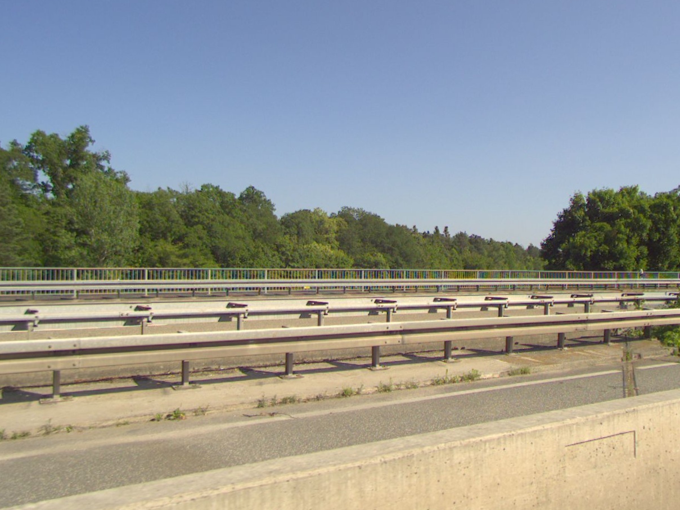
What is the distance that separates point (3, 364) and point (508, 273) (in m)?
28.8

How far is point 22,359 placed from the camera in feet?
17.2

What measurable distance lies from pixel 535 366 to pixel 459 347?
54.8 inches

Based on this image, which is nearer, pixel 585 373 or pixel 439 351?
pixel 585 373

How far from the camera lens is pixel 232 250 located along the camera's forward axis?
73255 mm

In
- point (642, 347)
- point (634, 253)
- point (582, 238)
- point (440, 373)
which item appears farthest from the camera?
point (634, 253)

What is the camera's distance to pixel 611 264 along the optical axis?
38.6 meters

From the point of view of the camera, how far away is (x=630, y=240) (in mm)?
42509

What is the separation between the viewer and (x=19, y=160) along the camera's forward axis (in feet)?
192

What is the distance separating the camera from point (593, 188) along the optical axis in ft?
149

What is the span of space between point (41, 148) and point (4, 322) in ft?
204

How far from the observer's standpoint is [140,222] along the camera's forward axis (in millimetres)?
70804

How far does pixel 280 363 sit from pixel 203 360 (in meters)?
1.05

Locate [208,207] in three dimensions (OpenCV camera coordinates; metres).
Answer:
(-18.31, -6.29, 77.26)

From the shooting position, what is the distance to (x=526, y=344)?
9608 millimetres

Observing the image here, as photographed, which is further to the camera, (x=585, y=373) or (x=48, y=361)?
(x=585, y=373)

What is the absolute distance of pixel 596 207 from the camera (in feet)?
140

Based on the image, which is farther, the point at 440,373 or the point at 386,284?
the point at 386,284

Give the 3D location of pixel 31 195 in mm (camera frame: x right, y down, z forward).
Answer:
(-33964, -6205, 61222)

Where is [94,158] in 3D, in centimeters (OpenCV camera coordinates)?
(-3141, -1188, 7120)

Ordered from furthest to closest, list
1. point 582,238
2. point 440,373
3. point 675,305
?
point 582,238
point 675,305
point 440,373

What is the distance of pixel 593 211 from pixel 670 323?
131 ft

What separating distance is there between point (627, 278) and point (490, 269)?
11227mm
